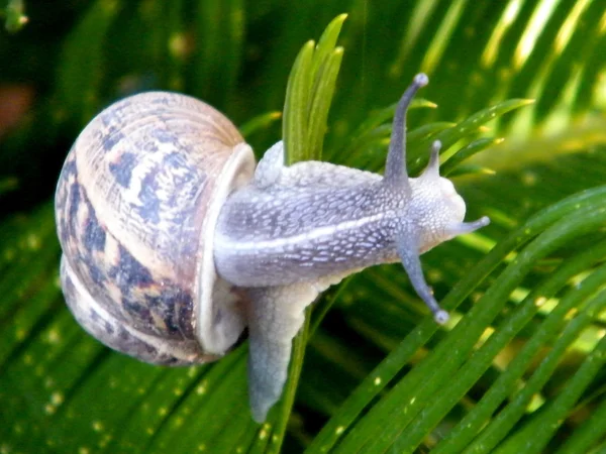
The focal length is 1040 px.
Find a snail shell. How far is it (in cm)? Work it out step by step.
Position in the image: (150, 227)
Opposite edges: (150, 94), (153, 362)
Span in the image = √((153 - 150)² + (362 - 94)²) = 268 px
True span ≈ 3.0 cm
Depth = focal length · true span / span in the image = 1040 · 3.0 / 268 = 11.6 cm
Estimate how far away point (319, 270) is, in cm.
11.5
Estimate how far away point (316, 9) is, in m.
0.146
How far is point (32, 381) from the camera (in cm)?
13.4
